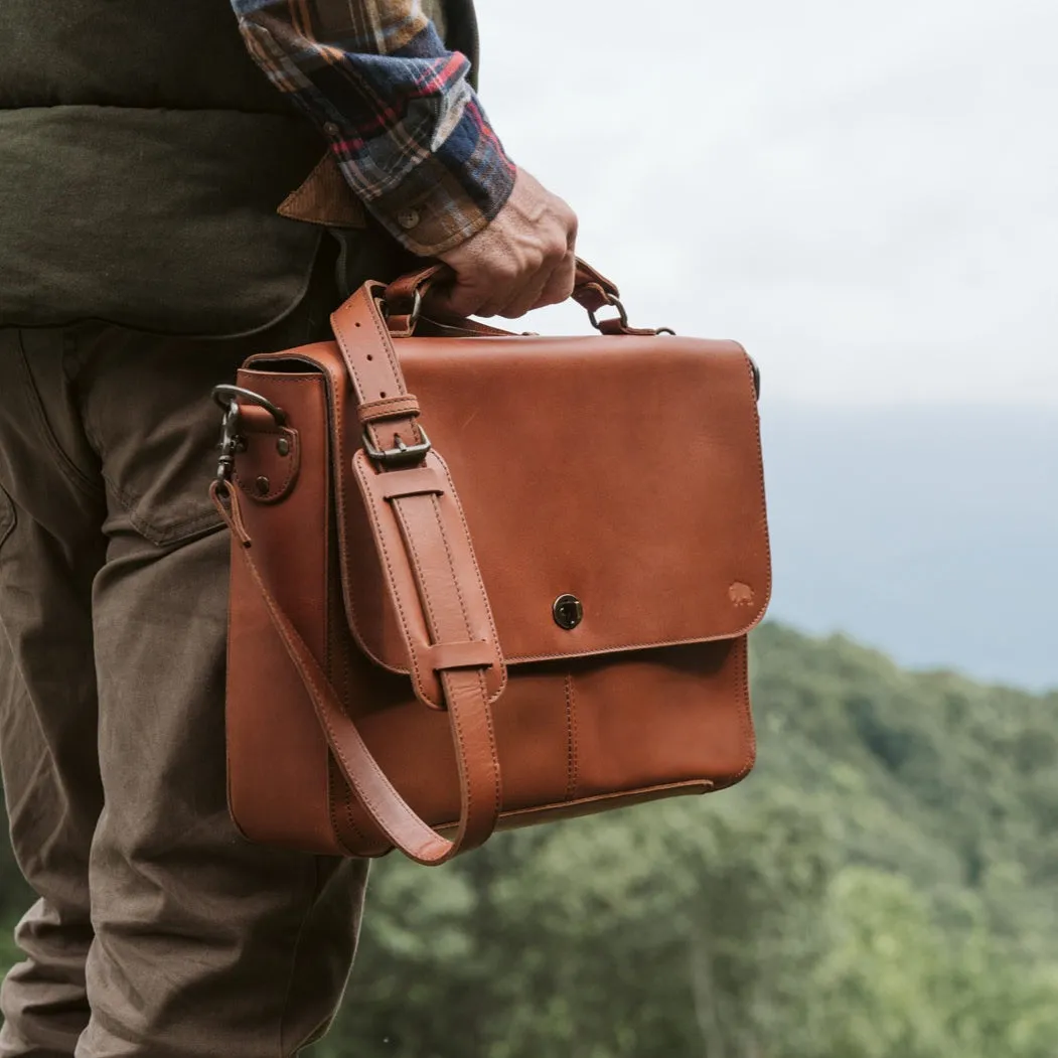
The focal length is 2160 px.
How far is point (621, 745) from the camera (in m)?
1.429
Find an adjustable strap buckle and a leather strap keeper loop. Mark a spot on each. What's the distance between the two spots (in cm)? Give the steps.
Adjustable strap buckle: pixel (399, 452), depth ≈ 129.5 cm
Leather strap keeper loop: pixel (459, 656), depth ≈ 126.9 cm
Difference across the image ≈ 12.6 cm
Depth difference = 129.5 − 126.9 = 2.6 cm
Distance = √(difference across the image² + depth difference²) = √(12.6² + 2.6²) = 12.9 cm
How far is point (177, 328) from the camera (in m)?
1.343
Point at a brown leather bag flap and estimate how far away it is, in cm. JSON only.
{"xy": [588, 492], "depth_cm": 143.0}
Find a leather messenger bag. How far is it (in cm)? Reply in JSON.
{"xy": [484, 575], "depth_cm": 138.3}
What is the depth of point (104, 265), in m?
1.334
